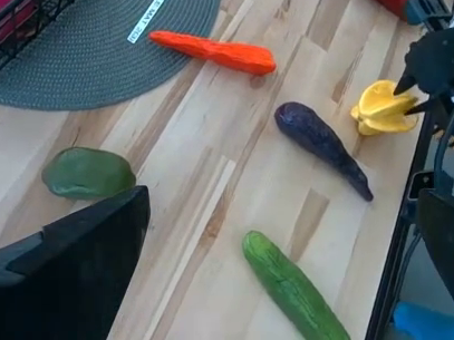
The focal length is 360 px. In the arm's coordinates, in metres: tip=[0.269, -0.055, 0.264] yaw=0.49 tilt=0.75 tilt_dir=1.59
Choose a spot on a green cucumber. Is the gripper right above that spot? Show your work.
Green cucumber: pixel (293, 293)
Spot straight below the gripper: (159, 241)
Offset right in the image ≈ 0.132 m
Offset up in the image ≈ -0.051 m
Image right, in the arm's axes = (cos(yaw), sin(yaw)) = (cos(0.49), sin(0.49)) = (0.882, 0.471)
Image up, in the arm's axes = (-sin(yaw), cos(yaw)) = (-0.471, 0.882)
Move = offset right · image right + offset up · image up = 0.132 · (0.882, 0.471) + (-0.051) · (-0.471, 0.882) = (0.140, 0.017) m
Goal = tip + move = (0.269, -0.055) + (0.140, 0.017) = (0.409, -0.038) m
Length of the move = √(0.140² + 0.017²) = 0.141 m
Lined up (within 0.02 m)? 0.141 ≥ 0.02, so no
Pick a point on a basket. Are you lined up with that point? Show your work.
Basket: pixel (3, 42)
Spot straight below the gripper: (159, 241)
Offset right in the image ≈ -0.157 m
Offset up in the image ≈ 0.172 m
Image right, in the arm's axes = (cos(yaw), sin(yaw)) = (cos(0.49), sin(0.49)) = (0.882, 0.471)
Image up, in the arm's axes = (-sin(yaw), cos(yaw)) = (-0.471, 0.882)
Move = offset right · image right + offset up · image up = -0.157 · (0.882, 0.471) + 0.172 · (-0.471, 0.882) = (-0.219, 0.078) m
Goal = tip + move = (0.269, -0.055) + (-0.219, 0.078) = (0.050, 0.023) m
Length of the move = √((-0.219)² + 0.078²) = 0.232 m
Lined up (within 0.02 m)? 0.232 ≥ 0.02, so no
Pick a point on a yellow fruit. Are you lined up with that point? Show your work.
Yellow fruit: pixel (380, 107)
Spot straight below the gripper: (159, 241)
Offset right in the image ≈ 0.246 m
Offset up in the image ≈ 0.160 m
Image right, in the arm's axes = (cos(yaw), sin(yaw)) = (cos(0.49), sin(0.49)) = (0.882, 0.471)
Image up, in the arm's axes = (-sin(yaw), cos(yaw)) = (-0.471, 0.882)
Move = offset right · image right + offset up · image up = 0.246 · (0.882, 0.471) + 0.160 · (-0.471, 0.882) = (0.142, 0.257) m
Goal = tip + move = (0.269, -0.055) + (0.142, 0.257) = (0.411, 0.202) m
Length of the move = √(0.142² + 0.257²) = 0.294 m
Lined up (within 0.02 m)? 0.294 ≥ 0.02, so no
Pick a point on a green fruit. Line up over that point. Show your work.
Green fruit: pixel (88, 173)
Spot straight below the gripper: (159, 241)
Offset right in the image ≈ -0.071 m
Offset up in the image ≈ 0.054 m
Image right, in the arm's axes = (cos(yaw), sin(yaw)) = (cos(0.49), sin(0.49)) = (0.882, 0.471)
Image up, in the arm's axes = (-sin(yaw), cos(yaw)) = (-0.471, 0.882)
Move = offset right · image right + offset up · image up = -0.071 · (0.882, 0.471) + 0.054 · (-0.471, 0.882) = (-0.088, 0.014) m
Goal = tip + move = (0.269, -0.055) + (-0.088, 0.014) = (0.181, -0.041) m
Length of the move = √((-0.088)² + 0.014²) = 0.089 m
Lined up before the move (within 0.02 m)? 0.089 ≥ 0.02, so no
